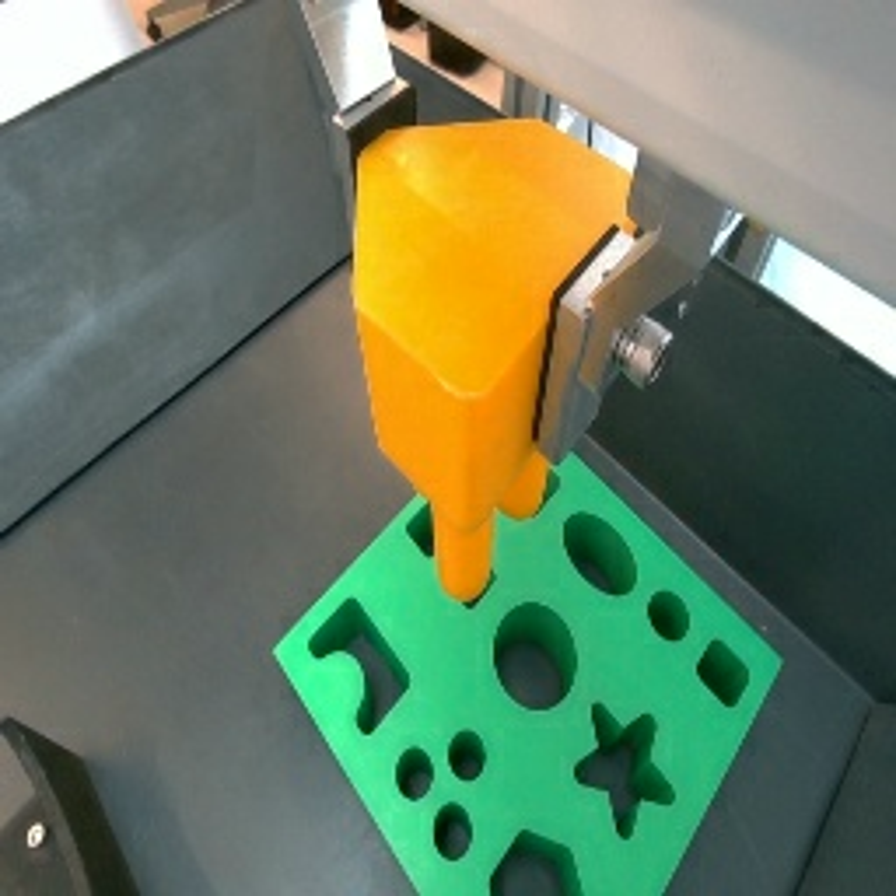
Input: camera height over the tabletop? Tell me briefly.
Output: The camera is 384 millimetres above the tabletop.
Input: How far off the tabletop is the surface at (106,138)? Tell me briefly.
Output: The surface at (106,138) is 154 millimetres above the tabletop.
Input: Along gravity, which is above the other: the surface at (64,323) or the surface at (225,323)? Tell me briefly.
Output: The one that's higher is the surface at (64,323).
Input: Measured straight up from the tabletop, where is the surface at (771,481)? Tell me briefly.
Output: The surface at (771,481) is 75 millimetres above the tabletop.
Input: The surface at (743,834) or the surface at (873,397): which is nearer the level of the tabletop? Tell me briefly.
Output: Of the surface at (743,834) and the surface at (873,397), the surface at (743,834) is lower.
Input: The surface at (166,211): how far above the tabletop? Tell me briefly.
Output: Measured up from the tabletop, the surface at (166,211) is at 99 millimetres.
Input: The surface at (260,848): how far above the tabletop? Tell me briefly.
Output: Relative to the tabletop, the height of the surface at (260,848) is 0 millimetres.
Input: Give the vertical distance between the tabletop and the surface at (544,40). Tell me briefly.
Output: Measured up from the tabletop, the surface at (544,40) is at 348 millimetres.
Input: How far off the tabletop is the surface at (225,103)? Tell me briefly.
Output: Measured up from the tabletop, the surface at (225,103) is at 138 millimetres.
